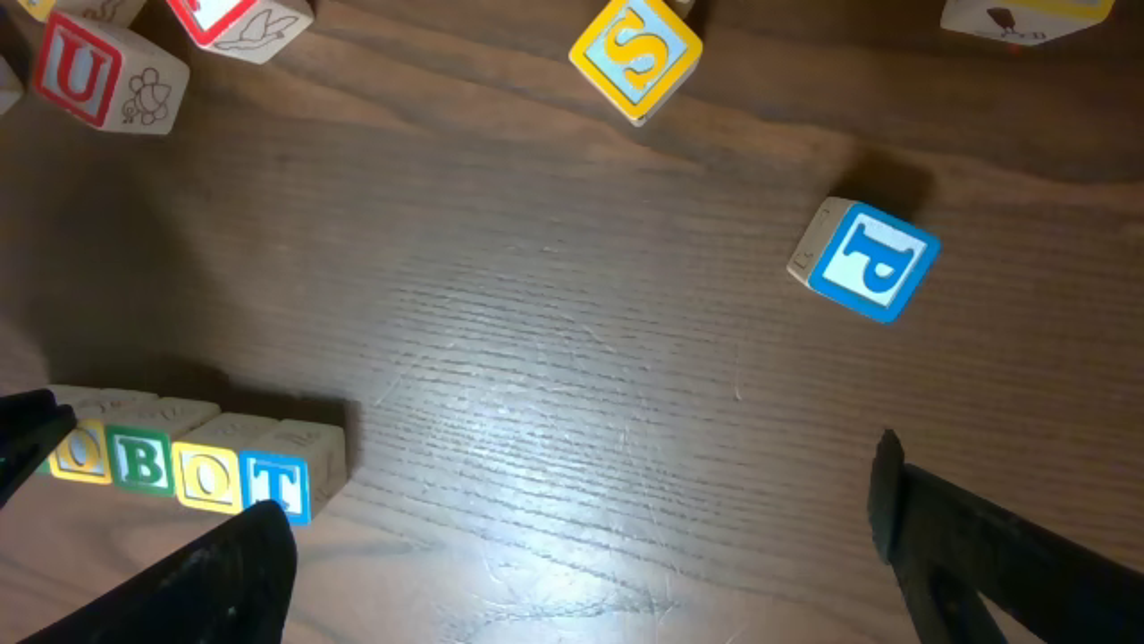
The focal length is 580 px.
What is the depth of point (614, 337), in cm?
22.5
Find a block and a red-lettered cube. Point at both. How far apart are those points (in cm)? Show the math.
Block: at (864, 258), depth ~ 17.6 cm
Red-lettered cube: at (109, 77), depth ~ 19.6 cm
Difference in the image plane ~ 25.4 cm
Depth difference = 19.6 - 17.6 = 2.0 cm
Straight-line distance = sqrt(difference in the image plane**2 + depth difference**2) = sqrt(25.4**2 + 2.0**2) = 25.5 cm
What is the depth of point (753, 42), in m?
0.192
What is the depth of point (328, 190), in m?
0.226
